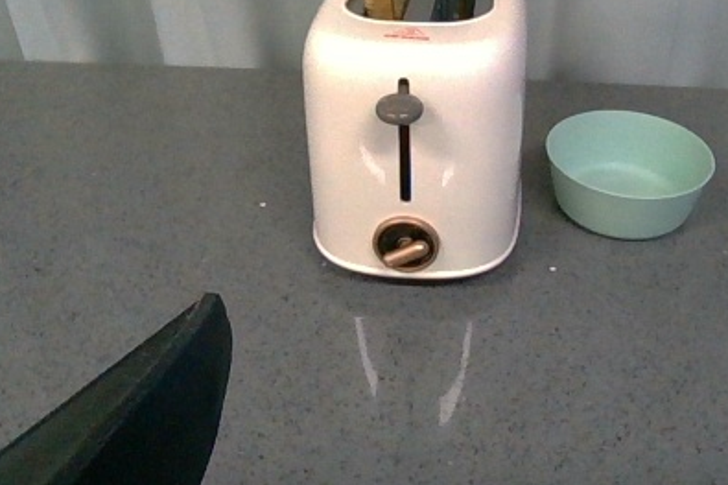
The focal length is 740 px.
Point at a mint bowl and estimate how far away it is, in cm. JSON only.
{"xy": [629, 170], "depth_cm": 58.3}
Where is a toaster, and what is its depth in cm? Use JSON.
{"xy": [411, 96], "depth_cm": 37.6}
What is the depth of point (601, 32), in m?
0.710
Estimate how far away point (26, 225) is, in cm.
51.9
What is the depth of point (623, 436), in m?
0.377
